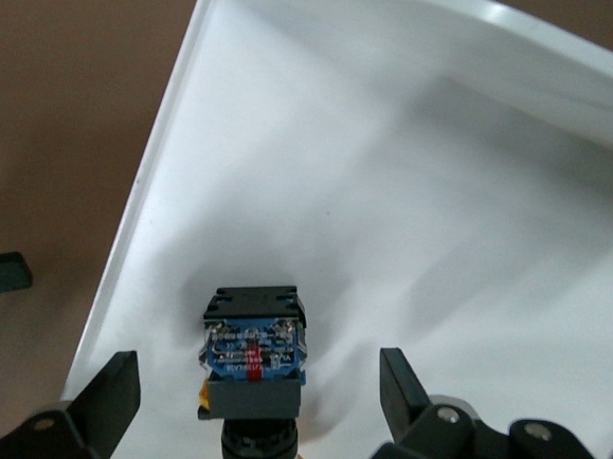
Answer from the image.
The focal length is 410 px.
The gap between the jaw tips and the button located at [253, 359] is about 2.8 cm.
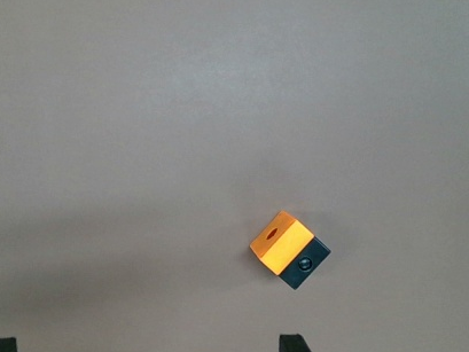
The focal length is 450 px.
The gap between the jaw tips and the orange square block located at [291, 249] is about 44.3 cm.
